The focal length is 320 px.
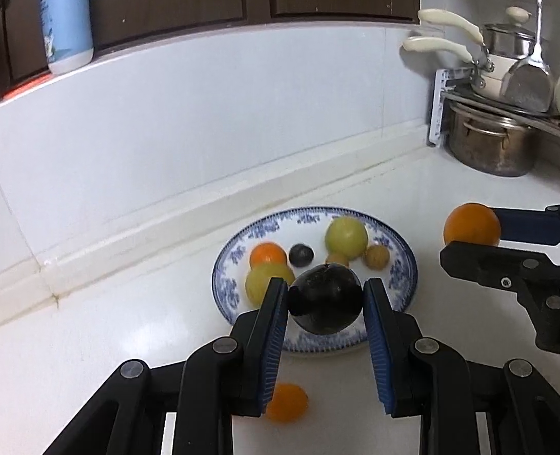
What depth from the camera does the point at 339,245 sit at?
0.332 meters

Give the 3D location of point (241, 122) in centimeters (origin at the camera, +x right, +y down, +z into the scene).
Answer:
(-5.2, -13.1, 38.3)

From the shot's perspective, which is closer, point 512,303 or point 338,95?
point 512,303

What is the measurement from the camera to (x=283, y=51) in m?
0.358

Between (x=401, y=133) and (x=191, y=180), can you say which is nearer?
(x=191, y=180)

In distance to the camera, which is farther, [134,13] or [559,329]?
[134,13]

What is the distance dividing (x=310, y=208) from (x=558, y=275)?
0.345 m

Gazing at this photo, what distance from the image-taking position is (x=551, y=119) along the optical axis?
13.77 inches

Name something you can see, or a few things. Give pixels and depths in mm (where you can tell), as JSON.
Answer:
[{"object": "soap bottle", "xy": [66, 7]}, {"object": "small dark fruit", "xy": [301, 255], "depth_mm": 335}, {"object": "rack", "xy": [437, 108], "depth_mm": 514}, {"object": "dark purple-black fruit", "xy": [326, 300], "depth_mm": 109}, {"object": "blue-patterned plate", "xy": [393, 241], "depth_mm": 346}]

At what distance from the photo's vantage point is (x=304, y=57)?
37.7 centimetres

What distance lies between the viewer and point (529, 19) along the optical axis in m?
0.337

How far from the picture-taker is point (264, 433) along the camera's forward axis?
0.670 feet

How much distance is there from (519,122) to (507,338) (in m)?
0.368

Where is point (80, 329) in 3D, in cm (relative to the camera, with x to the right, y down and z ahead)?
(-23.2, 11.8, 29.5)

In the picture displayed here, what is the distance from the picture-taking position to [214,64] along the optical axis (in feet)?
1.069

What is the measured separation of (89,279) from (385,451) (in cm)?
37.6

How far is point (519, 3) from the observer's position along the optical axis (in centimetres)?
34.5

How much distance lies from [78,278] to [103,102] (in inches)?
8.57
